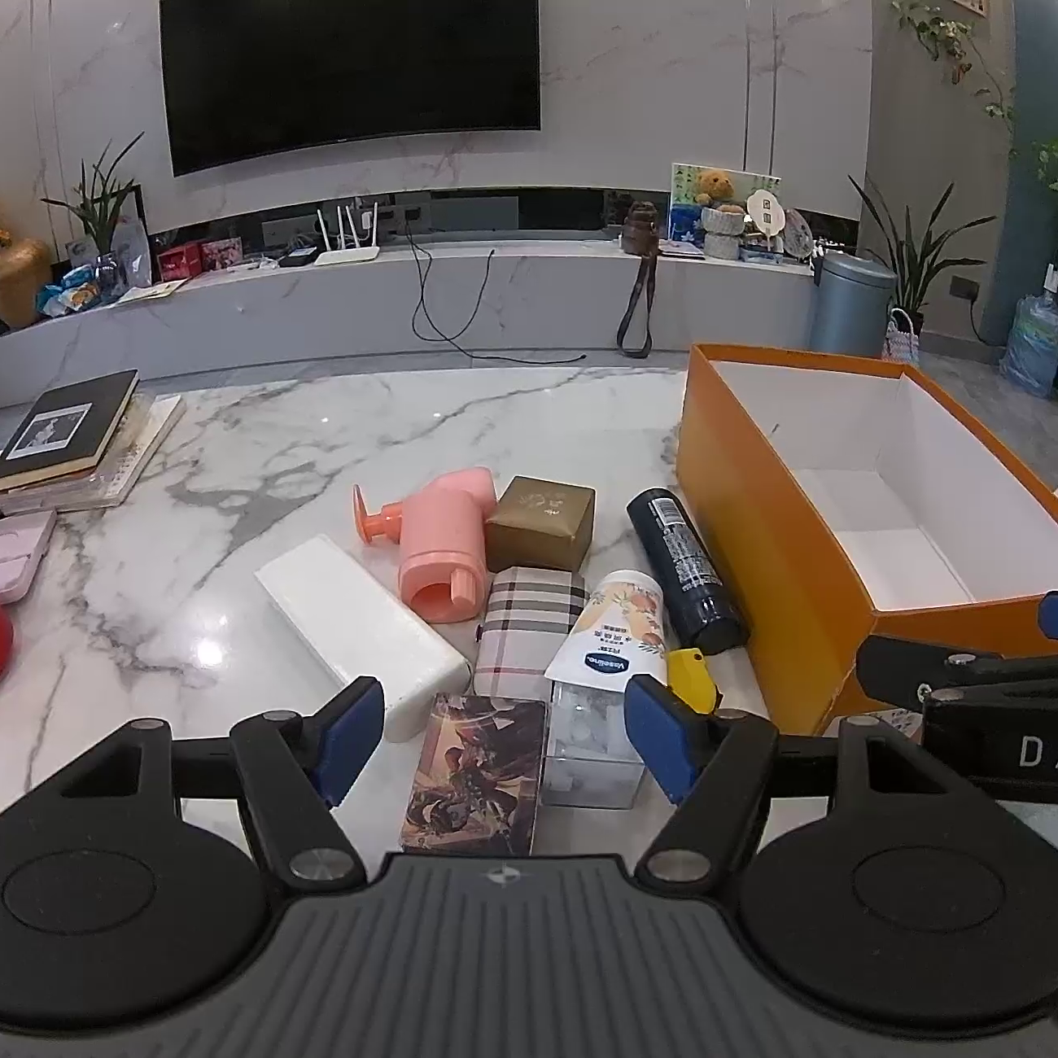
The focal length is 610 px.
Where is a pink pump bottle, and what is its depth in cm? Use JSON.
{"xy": [439, 546], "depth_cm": 35.1}
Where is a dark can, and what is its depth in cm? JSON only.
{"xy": [688, 570], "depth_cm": 36.2}
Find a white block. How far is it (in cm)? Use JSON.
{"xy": [358, 627], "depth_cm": 33.1}
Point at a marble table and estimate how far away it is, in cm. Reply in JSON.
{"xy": [305, 440], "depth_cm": 56.7}
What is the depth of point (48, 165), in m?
1.47
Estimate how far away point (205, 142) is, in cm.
148.9
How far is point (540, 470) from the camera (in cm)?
51.2
